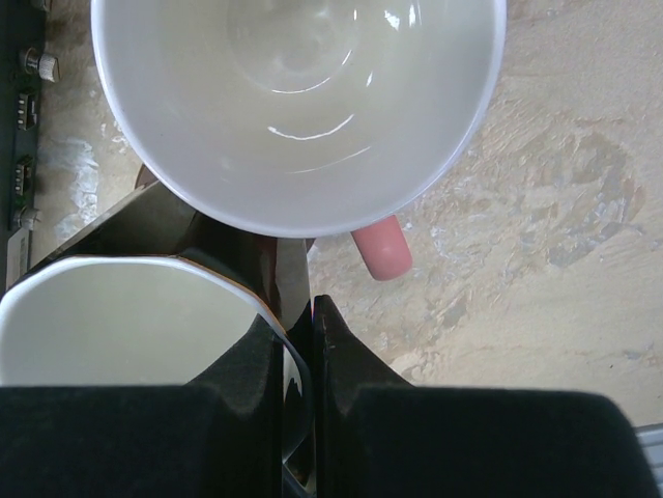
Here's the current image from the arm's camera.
The camera's distance to the spot at x=278, y=51 is greater than its distance to the spot at x=10, y=361 by 7.2 centimeters.
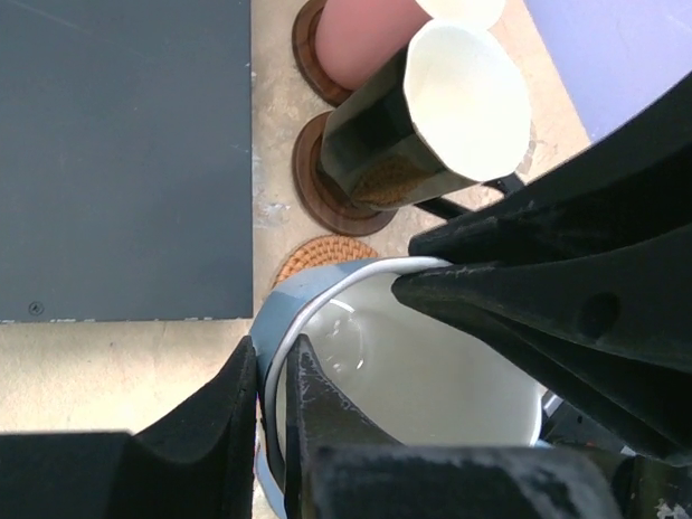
The camera's distance to the spot at x=509, y=19 is greater than its distance to the spot at x=16, y=369 by 23.5 centimeters.
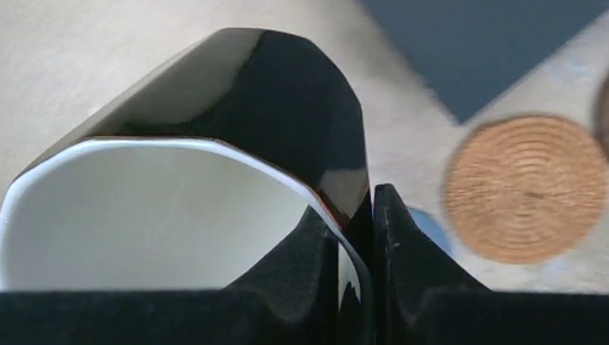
The camera's distance to the spot at x=422, y=45 is greater than its distance to the spot at x=243, y=141 by 13.7 centimeters.
